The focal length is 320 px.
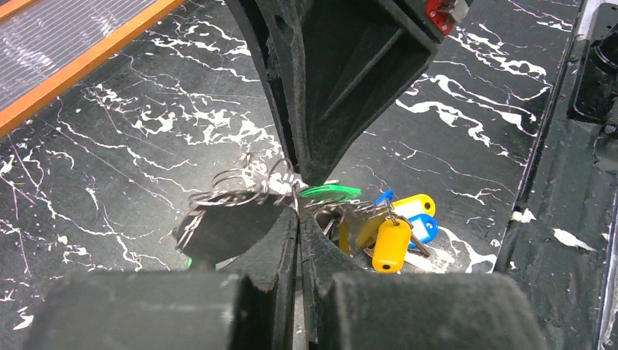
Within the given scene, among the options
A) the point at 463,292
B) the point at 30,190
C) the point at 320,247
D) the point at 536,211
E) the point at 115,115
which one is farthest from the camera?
the point at 115,115

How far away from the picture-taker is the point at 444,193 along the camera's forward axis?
26.6 cm

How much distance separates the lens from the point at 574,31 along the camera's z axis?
36.4 centimetres

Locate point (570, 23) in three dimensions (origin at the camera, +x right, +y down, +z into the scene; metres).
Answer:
(0.318, -0.184, 0.371)

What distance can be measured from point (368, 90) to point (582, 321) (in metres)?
0.231

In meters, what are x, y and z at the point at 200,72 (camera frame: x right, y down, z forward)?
(-0.114, -0.118, 0.351)

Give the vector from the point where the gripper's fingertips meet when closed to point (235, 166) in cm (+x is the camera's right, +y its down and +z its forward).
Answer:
(-6.0, -2.8, 13.7)

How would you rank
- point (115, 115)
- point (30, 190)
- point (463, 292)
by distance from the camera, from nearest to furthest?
1. point (463, 292)
2. point (30, 190)
3. point (115, 115)

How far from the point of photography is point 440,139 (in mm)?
294

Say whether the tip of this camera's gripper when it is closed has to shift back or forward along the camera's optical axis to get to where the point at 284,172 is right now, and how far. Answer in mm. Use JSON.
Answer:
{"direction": "forward", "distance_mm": 131}

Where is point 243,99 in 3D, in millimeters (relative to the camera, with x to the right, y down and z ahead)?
(-63, -82, 328)

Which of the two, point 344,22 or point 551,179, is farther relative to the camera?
point 551,179

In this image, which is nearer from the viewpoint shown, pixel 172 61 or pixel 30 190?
pixel 30 190

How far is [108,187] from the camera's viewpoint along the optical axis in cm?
28.1

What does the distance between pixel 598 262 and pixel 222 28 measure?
1.432 feet

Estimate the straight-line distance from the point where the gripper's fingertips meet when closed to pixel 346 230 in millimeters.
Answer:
44

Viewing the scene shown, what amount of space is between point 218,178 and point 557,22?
1.417 ft

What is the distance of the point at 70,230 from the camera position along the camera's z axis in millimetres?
261

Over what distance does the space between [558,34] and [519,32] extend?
0.139ft

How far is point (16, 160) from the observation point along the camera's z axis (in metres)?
0.299

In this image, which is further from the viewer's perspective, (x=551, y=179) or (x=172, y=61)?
(x=172, y=61)

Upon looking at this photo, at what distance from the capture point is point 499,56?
34.7 cm

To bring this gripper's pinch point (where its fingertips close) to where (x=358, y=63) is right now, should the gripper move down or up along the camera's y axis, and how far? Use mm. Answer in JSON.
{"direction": "up", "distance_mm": 61}

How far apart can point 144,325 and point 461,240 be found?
0.851 feet

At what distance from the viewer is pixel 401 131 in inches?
11.80

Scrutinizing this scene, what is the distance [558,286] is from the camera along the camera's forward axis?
0.229m
